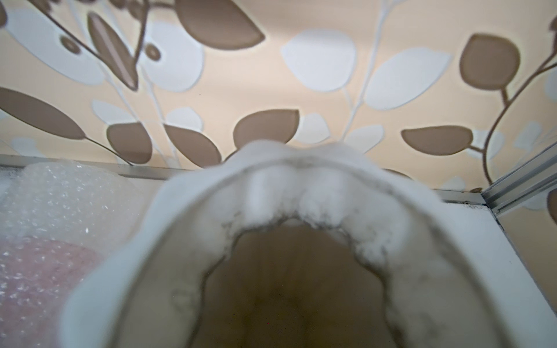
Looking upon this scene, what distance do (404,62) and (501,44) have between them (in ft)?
0.29

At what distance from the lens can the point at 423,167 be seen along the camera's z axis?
32.8 cm

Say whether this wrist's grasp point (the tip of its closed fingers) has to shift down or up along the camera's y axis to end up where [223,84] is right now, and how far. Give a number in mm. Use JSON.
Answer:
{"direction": "up", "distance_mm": 149}

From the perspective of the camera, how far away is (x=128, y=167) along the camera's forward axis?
344 mm

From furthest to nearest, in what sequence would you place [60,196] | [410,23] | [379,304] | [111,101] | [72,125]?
[72,125] → [111,101] → [60,196] → [410,23] → [379,304]

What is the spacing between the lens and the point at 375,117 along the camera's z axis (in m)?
0.26

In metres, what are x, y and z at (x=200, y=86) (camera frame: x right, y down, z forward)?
(-0.100, -0.097, 0.240)

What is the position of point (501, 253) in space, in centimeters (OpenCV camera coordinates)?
(33.3, 11.6, 29.5)

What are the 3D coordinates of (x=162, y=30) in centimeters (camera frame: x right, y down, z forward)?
(-12.1, -13.2, 19.7)

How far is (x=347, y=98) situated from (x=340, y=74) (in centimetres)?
3.2

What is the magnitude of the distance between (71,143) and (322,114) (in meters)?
0.40

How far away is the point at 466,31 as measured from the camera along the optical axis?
0.613 feet

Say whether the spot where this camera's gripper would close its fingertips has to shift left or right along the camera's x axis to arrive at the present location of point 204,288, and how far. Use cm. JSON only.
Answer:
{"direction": "left", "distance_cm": 3.5}

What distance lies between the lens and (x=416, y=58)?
0.21 meters

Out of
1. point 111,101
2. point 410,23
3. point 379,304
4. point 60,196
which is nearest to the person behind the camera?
point 379,304

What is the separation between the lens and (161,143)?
1.020 feet

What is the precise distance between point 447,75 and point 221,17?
0.25m

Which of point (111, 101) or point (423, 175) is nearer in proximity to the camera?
point (111, 101)

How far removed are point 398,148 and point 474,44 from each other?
137mm

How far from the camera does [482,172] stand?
1.079ft

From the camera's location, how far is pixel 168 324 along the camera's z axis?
0.07 metres

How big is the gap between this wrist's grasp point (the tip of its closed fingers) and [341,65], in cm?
20.9

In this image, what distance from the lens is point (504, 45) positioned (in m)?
0.19

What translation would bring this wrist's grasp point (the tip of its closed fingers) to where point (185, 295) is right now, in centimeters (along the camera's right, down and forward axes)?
(-3.8, -0.5, -1.9)

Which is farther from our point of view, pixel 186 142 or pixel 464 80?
pixel 186 142

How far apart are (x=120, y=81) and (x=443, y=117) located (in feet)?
1.35
